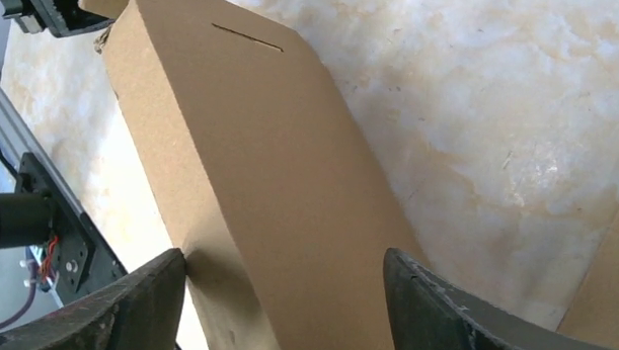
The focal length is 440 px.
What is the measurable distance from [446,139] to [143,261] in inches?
11.84

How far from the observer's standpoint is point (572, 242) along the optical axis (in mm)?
196

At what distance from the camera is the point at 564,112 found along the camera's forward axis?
0.651 ft

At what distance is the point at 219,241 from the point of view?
13.6cm

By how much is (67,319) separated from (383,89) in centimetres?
20.6

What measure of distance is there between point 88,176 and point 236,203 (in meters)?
0.39

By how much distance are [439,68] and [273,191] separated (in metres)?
0.12

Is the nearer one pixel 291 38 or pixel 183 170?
pixel 183 170

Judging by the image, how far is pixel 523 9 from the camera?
0.685ft

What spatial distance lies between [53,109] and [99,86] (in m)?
0.11

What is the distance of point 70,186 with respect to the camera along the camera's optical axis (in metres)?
0.49

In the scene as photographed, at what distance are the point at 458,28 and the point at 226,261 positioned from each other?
17.0cm

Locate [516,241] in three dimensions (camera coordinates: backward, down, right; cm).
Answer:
(-21.0, 3.2, 9.8)

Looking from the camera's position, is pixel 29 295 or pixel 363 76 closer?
pixel 363 76

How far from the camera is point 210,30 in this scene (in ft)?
0.64

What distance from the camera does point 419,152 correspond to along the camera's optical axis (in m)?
0.24

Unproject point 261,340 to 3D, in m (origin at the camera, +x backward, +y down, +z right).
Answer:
(-0.126, 0.049, -0.014)

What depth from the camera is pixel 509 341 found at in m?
0.07

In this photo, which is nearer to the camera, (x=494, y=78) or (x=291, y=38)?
(x=494, y=78)

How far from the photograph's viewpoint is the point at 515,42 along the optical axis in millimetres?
211

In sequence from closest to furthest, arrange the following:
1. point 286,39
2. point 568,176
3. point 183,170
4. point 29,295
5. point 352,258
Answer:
point 183,170 → point 352,258 → point 568,176 → point 286,39 → point 29,295

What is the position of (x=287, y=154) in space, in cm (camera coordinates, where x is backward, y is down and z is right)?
(-18.3, -0.8, -0.9)

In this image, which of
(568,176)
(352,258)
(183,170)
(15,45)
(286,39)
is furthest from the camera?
(15,45)
